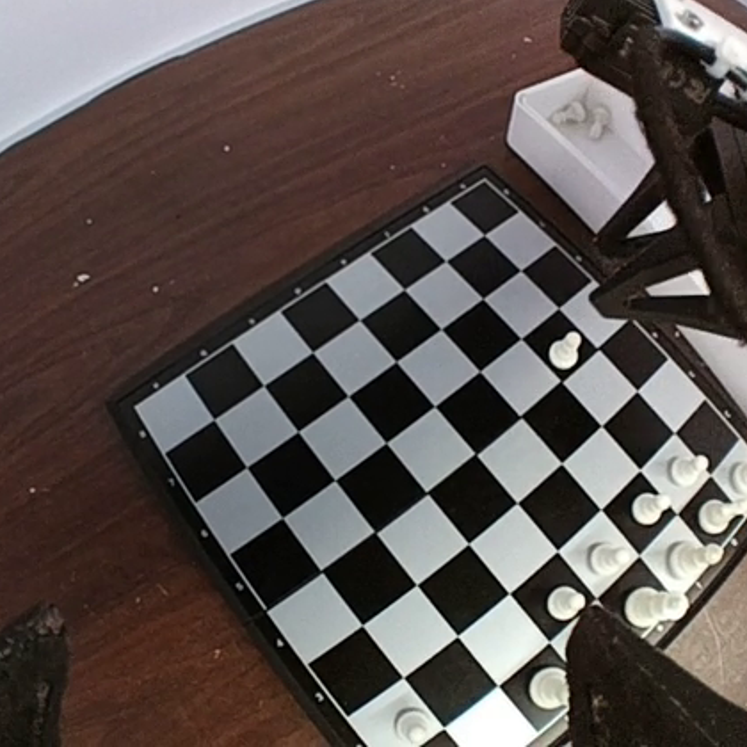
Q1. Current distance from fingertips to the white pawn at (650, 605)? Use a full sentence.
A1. The separation between the fingertips and the white pawn at (650, 605) measures 9.0in.

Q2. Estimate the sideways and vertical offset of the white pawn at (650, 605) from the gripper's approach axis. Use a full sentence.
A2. To center the white pawn at (650, 605) on the tool axis, the gripper moves 6.3in to the right and 5.1in down.

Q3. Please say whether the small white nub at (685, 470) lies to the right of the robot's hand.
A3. yes

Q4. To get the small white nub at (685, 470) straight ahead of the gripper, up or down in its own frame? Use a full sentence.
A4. In gripper coordinates, pointing straight at the small white nub at (685, 470) requires the gripper to move down.

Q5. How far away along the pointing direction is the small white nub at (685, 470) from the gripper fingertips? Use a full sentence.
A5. The along-axis distance from the fingertips to the small white nub at (685, 470) works out to 5.8in.

